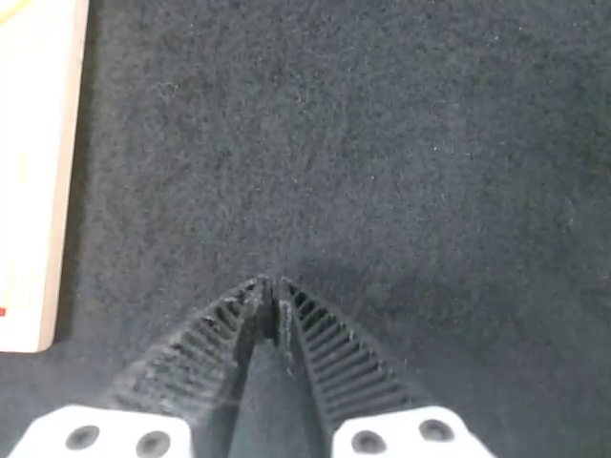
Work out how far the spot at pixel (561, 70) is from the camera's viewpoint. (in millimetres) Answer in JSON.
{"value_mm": 143}
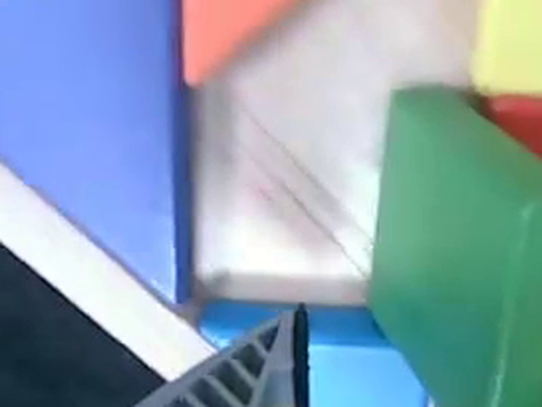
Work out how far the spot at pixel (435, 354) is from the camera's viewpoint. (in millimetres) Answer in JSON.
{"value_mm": 109}
